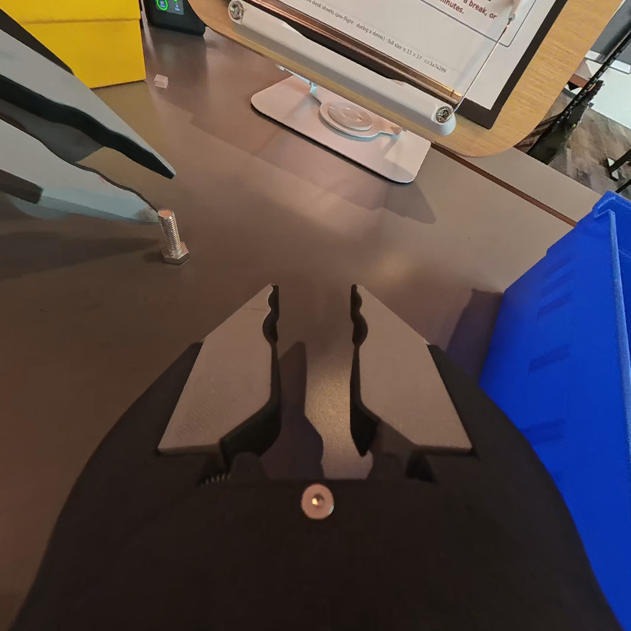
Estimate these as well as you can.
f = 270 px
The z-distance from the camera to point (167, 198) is 22.5 cm.
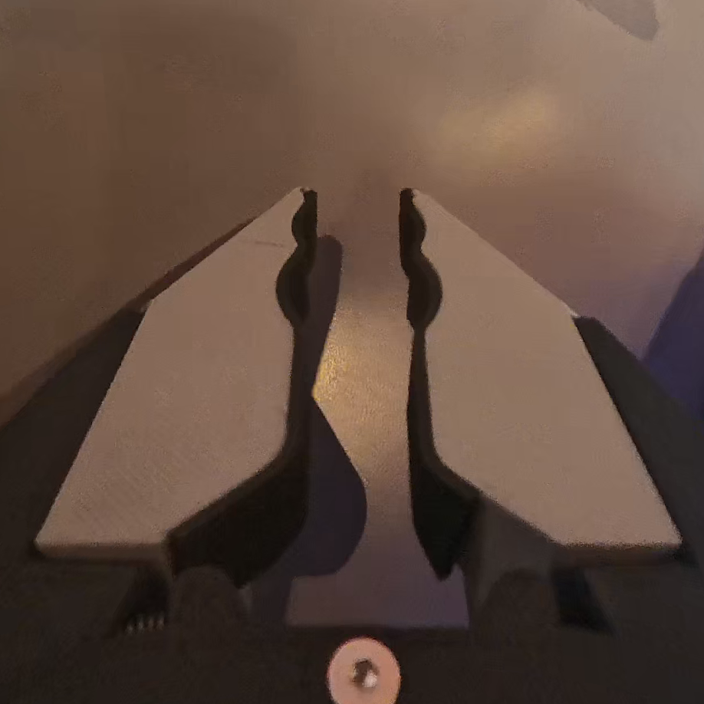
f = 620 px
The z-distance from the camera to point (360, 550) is 15.6 cm.
